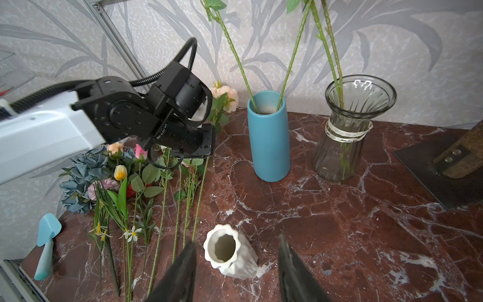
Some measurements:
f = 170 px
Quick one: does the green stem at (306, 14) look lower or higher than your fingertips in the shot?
higher
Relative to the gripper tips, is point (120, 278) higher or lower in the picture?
lower
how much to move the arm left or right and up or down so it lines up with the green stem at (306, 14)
0.100 metres right, then 0.146 metres up
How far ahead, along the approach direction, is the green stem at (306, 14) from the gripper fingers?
0.244 metres
